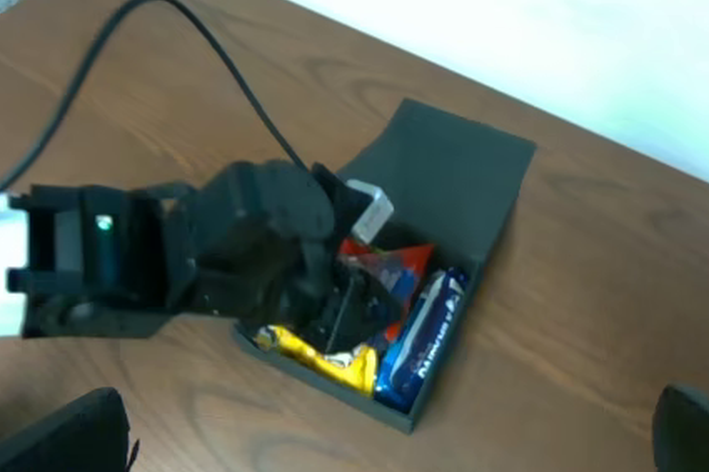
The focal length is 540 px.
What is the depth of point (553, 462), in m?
0.542
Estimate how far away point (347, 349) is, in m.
0.421
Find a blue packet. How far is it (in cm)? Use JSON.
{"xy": [411, 356], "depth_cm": 52.8}
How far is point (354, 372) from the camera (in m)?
0.526
